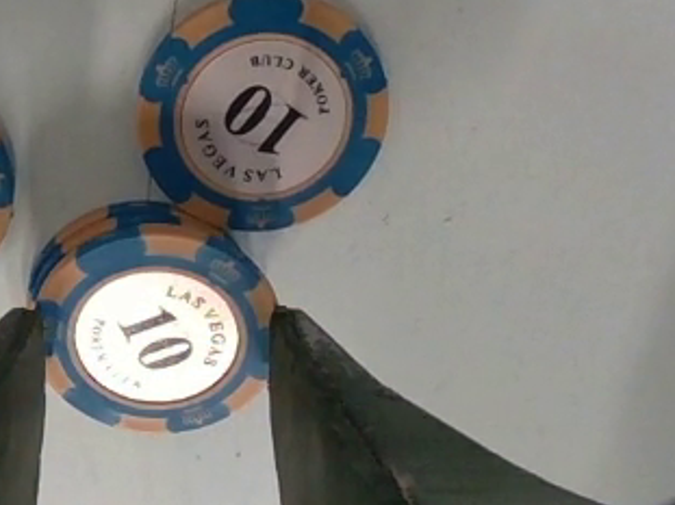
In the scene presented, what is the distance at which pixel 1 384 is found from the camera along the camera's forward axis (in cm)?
10.3

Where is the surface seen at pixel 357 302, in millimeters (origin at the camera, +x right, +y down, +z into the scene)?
(3, 9, 171)

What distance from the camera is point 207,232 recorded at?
145mm

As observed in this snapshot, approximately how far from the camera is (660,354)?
19.1cm

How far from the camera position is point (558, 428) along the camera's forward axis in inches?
7.69

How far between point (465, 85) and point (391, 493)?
8.9 cm

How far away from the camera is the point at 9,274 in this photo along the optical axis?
0.505 feet

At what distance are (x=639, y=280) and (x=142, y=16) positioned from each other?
0.102 m

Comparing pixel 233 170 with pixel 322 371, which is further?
pixel 233 170

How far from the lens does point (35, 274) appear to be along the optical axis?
15.0 cm

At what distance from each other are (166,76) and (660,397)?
118mm

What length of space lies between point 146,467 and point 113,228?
60mm

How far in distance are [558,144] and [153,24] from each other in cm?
7.0

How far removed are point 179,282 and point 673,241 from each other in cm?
9.0

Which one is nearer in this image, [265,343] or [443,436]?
[443,436]

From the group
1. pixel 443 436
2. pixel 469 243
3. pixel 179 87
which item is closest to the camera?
pixel 443 436

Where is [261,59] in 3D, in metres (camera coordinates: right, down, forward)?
(-0.012, -0.030, 0.142)

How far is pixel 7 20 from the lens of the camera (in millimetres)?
133

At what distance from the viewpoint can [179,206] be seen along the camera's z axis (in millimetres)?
151

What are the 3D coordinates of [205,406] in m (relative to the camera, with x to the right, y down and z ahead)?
(-0.022, 0.026, 0.155)

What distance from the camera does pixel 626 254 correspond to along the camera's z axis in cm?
17.7

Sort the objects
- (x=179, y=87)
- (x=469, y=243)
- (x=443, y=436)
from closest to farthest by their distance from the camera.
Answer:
(x=443, y=436) → (x=179, y=87) → (x=469, y=243)
